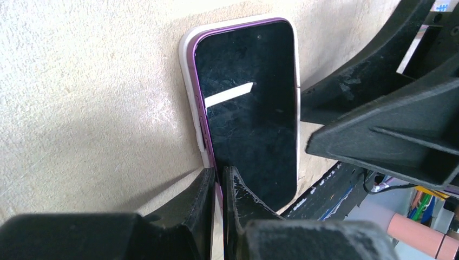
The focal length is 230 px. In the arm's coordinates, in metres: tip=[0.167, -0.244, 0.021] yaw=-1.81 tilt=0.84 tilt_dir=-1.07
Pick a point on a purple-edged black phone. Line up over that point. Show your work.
Purple-edged black phone: at (246, 114)
Going straight down, the gripper lands at: (206, 163)
Gap right in the picture: about 0.016 m
Gap up in the picture: about 0.036 m
Picture right, in the arm's axes = (cos(yaw), sin(yaw)) = (cos(-1.81), sin(-1.81)) = (-0.237, -0.972)
Picture up, in the arm's axes = (-sin(yaw), cos(yaw)) = (0.972, -0.237)
Move = gap right * picture right + gap up * picture up = 0.016 * (-0.237, -0.972) + 0.036 * (0.972, -0.237) = (0.031, -0.024) m
Goal = tip + move = (0.167, -0.244) + (0.031, -0.024) = (0.198, -0.268) m
Length of the move = sqrt(0.031^2 + (-0.024)^2) = 0.039 m
Lined up to begin with (within 0.02 m)? 0.039 >= 0.02, so no
